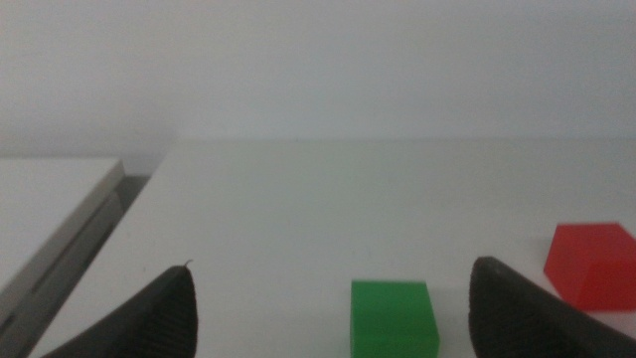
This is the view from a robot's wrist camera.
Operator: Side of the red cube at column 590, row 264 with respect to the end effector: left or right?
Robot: right
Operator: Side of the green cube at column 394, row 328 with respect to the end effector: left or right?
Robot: right
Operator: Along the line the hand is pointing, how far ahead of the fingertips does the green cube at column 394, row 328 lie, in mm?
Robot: ~127 millimeters
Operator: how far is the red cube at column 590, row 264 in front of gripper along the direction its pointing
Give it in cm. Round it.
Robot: ~19 centimeters
